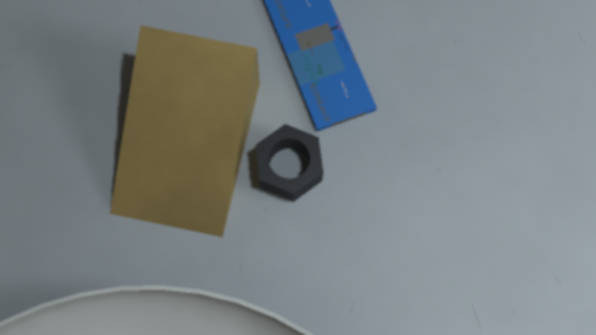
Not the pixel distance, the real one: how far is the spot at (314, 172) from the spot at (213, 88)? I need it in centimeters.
6.5 centimeters
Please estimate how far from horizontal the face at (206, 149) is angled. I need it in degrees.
28°
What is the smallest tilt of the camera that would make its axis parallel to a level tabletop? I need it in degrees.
74°
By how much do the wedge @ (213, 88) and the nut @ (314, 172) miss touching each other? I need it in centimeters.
0.7 centimeters
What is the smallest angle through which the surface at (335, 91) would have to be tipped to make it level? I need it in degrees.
0°
